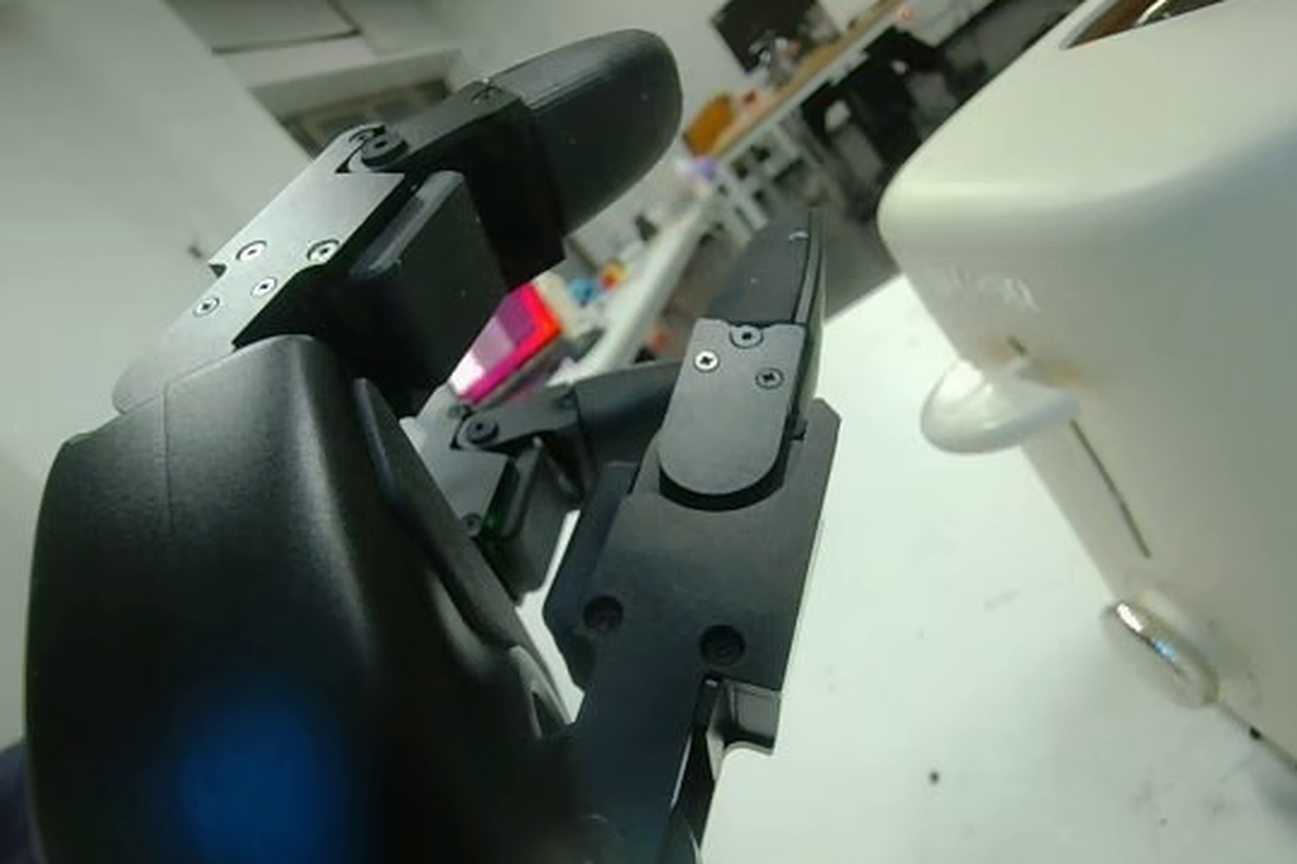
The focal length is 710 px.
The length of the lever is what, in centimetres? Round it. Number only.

3

